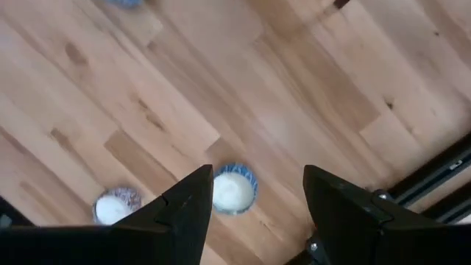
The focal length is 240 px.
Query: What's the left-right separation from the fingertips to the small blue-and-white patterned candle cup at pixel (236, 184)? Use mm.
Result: left: 16 millimeters
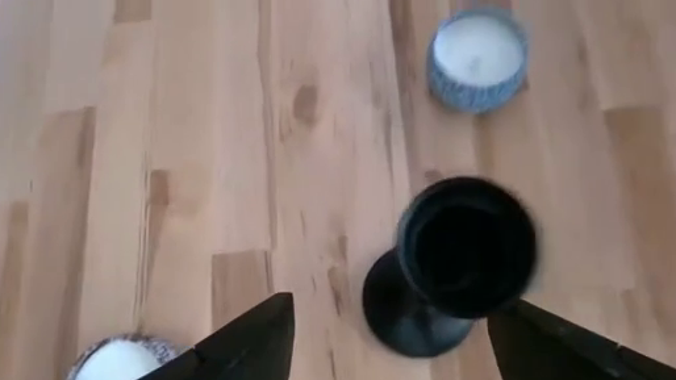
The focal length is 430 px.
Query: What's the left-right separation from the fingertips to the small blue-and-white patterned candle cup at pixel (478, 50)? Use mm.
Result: right: 64 millimeters
